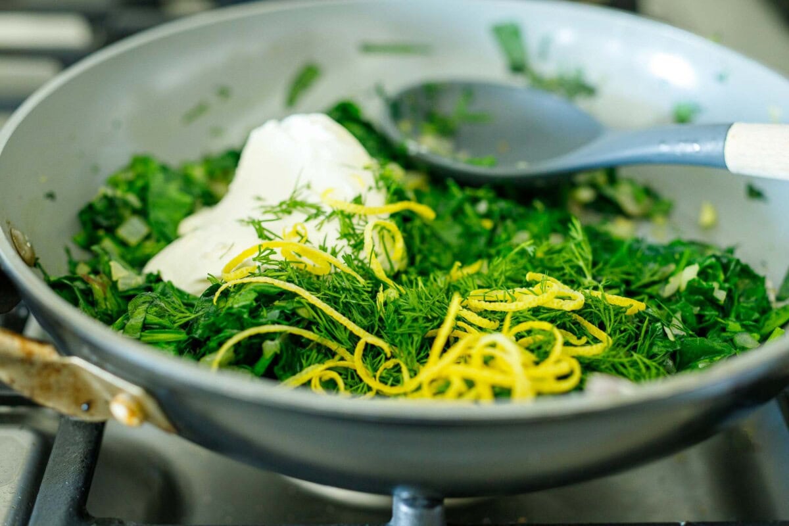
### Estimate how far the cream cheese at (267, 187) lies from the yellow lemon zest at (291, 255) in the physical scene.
Straight-line distance, the yellow lemon zest at (291, 255) to the cream cheese at (267, 187): 49 mm.

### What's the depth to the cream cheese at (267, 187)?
The distance from the camera to the cream cheese at (267, 187) is 360 mm.

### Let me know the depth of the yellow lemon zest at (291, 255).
The yellow lemon zest at (291, 255) sits 320 mm from the camera.

